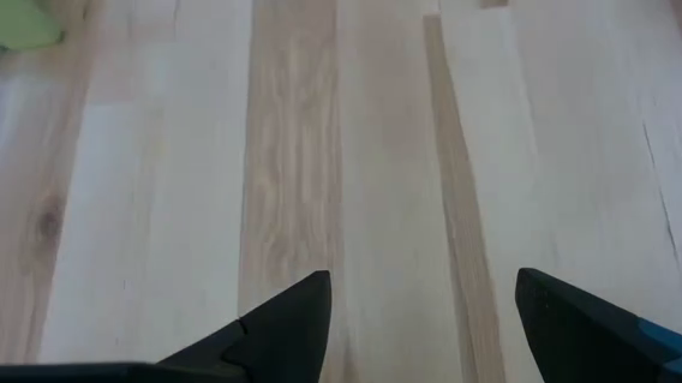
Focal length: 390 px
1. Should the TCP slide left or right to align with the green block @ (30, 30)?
Left, as far as I can tell.
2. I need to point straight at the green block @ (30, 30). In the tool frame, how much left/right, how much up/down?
The gripper should go 19.9 centimetres to the left and 8.0 centimetres up.
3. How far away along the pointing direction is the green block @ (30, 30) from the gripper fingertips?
12.8 centimetres from the fingertips.
